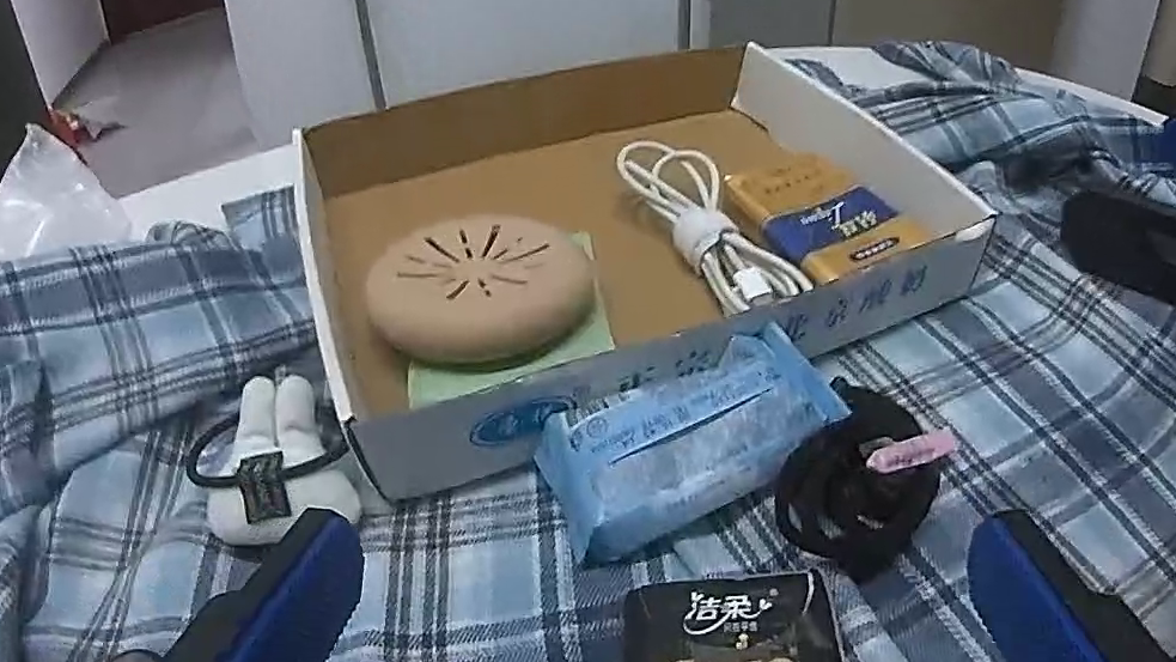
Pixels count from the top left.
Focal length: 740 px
Question: In a 1x2 grid whose cells are indexed by decreasing x, which cell contains the pink tag seen at (914, 451), column 1 or column 0?
(A) column 1 (B) column 0
Answer: (B) column 0

Question: If objects in the photo were listed from top to bottom, which of the flat yellow-and-blue packet seen at (829, 219) or the pink tag seen at (914, 451) would come later?
(A) the flat yellow-and-blue packet (B) the pink tag
Answer: (B) the pink tag

Question: If this image were projected onto a see-through screen, is the flat yellow-and-blue packet seen at (829, 219) on the right or left for viewers on the projector's side?
(A) left (B) right
Answer: (B) right

Question: If a torch held at the camera lights two identical objects, which ends up lit more weakly, the flat yellow-and-blue packet seen at (829, 219) or the pink tag seen at (914, 451)?
(A) the pink tag (B) the flat yellow-and-blue packet
Answer: (B) the flat yellow-and-blue packet

Question: Viewing this photo upside down, on which side of the light-blue plastic tissue pack does the pink tag seen at (914, 451) appear: left or right?
(A) left (B) right
Answer: (A) left

Question: Viewing this photo on a small screen that starts at the top and scrolls down, which of the flat yellow-and-blue packet seen at (829, 219) or the light-blue plastic tissue pack comes into view last?
(A) the light-blue plastic tissue pack (B) the flat yellow-and-blue packet
Answer: (A) the light-blue plastic tissue pack

